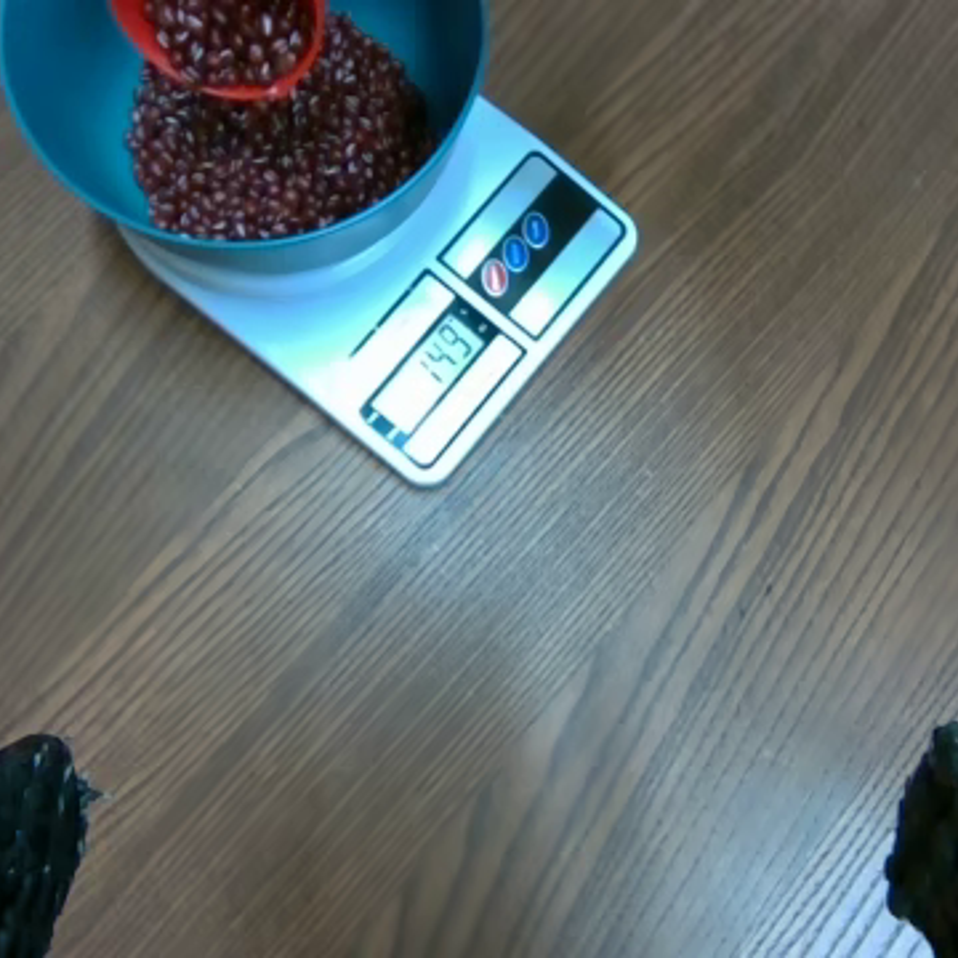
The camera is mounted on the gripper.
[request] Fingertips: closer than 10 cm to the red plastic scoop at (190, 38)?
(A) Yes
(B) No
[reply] B
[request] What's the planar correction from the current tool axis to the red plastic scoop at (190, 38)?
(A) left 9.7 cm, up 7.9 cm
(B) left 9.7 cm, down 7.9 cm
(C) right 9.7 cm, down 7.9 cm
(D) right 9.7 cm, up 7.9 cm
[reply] A
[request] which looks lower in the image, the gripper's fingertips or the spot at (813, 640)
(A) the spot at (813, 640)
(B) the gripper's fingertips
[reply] B
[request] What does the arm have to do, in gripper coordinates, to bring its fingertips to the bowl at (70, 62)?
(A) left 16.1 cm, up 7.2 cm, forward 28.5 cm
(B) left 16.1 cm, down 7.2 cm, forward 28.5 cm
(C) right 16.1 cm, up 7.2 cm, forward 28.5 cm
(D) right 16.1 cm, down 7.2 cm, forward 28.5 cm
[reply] A
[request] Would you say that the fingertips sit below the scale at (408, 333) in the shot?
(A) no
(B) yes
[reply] B
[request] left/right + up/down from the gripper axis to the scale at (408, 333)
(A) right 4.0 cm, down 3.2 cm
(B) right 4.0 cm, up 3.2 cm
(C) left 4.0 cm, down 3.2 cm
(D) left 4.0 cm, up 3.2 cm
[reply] C
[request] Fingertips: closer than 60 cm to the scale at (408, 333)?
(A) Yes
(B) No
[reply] A
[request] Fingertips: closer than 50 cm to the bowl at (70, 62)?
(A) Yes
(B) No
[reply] A
